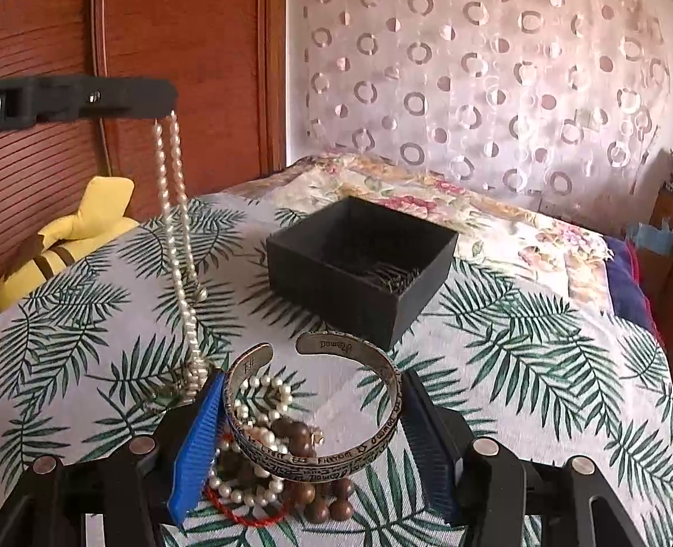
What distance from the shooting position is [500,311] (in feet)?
1.022

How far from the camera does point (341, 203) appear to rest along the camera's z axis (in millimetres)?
363

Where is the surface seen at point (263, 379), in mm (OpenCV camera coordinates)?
(-51, 75, 237)

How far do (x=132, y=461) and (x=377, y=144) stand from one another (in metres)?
2.263

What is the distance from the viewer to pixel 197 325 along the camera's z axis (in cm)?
28.2

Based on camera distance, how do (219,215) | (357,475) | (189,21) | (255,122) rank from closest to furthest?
1. (357,475)
2. (219,215)
3. (189,21)
4. (255,122)

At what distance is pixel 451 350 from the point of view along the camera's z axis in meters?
0.269

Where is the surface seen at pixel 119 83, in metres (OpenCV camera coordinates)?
(-0.085, -0.078, 0.106)

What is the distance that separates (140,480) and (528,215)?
143.7cm

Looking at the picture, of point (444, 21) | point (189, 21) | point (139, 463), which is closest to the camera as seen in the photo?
point (139, 463)

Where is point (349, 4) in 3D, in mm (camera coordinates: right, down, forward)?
(113, -1657, 1693)

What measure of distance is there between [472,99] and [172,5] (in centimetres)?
160.4

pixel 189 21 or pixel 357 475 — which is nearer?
pixel 357 475

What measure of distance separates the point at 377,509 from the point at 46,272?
64.0cm

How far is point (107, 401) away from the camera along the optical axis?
0.681 ft

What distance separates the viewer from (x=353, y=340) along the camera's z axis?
0.141 m

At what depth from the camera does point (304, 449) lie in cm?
17.6

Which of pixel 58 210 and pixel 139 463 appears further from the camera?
pixel 58 210

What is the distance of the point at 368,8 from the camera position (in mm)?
1663

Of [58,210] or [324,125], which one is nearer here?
[58,210]

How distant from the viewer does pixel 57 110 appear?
0.083 metres

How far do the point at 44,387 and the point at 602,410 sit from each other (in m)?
0.462

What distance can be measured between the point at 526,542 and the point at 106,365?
32.9cm
